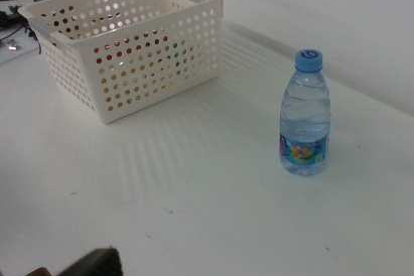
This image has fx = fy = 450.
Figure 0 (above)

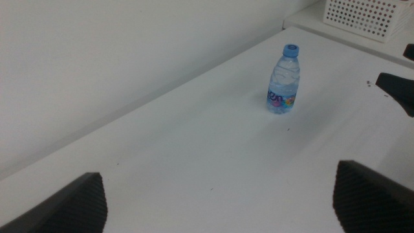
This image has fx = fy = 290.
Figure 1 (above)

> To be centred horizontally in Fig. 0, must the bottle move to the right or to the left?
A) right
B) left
B) left
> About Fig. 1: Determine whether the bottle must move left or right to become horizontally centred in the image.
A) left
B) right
A) left
